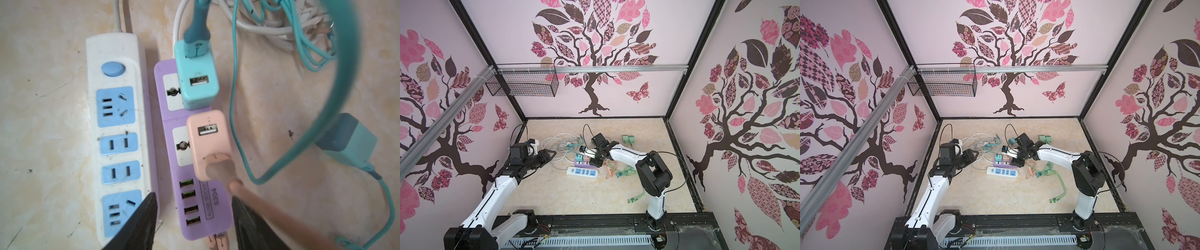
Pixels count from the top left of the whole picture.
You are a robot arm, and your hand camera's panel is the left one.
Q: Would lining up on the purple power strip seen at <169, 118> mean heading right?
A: No.
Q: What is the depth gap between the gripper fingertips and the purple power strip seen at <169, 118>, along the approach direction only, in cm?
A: 5.8cm.
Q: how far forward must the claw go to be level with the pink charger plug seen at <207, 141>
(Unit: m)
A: 0.011m.
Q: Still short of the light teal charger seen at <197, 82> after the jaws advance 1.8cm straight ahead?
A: Yes.
